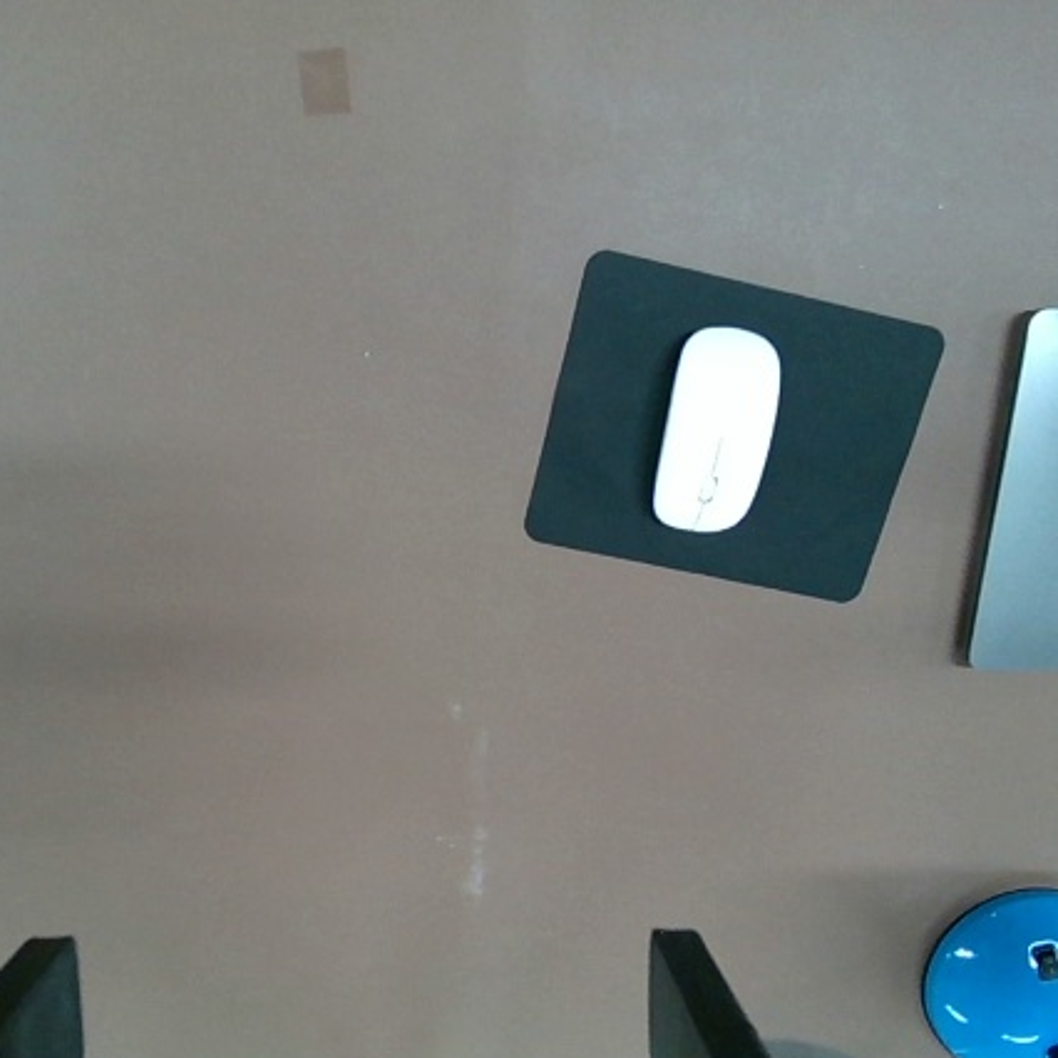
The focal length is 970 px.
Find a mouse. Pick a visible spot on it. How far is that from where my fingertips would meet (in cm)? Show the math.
Where the fingertips would meet: pixel (369, 950), depth: about 16.4 cm
Mouse: pixel (728, 371), depth: about 51.6 cm
Ahead = object depth - fingertip depth = 51.6 - 16.4 = 35.2 cm
Right of the fingertips: about 17.1 cm
Down from the fingertips: about -17.8 cm
Straight-line distance = sqrt(ahead^2 + right^2 + down^2) = sqrt(35.2^2 + 17.1^2 + (-17.8)^2) = 43.0 cm
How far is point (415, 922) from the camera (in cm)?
62.5
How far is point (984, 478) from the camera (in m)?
0.555
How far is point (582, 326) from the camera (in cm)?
52.2
